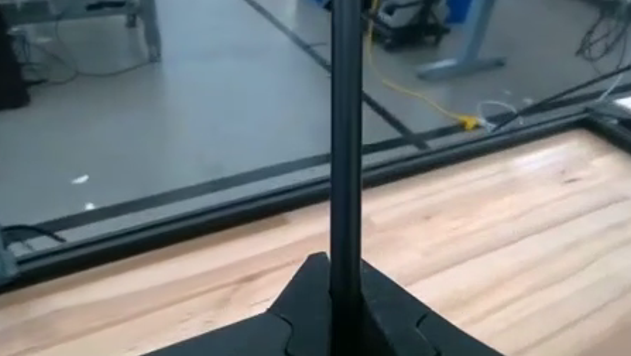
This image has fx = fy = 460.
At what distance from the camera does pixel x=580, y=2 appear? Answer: 442.7 centimetres
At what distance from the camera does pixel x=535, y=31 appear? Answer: 374.5 centimetres
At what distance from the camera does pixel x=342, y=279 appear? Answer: 8.6 centimetres
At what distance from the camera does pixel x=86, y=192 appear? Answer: 170.7 centimetres
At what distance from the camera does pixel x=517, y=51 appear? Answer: 339.2 centimetres
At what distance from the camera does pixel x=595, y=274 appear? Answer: 45.4 centimetres
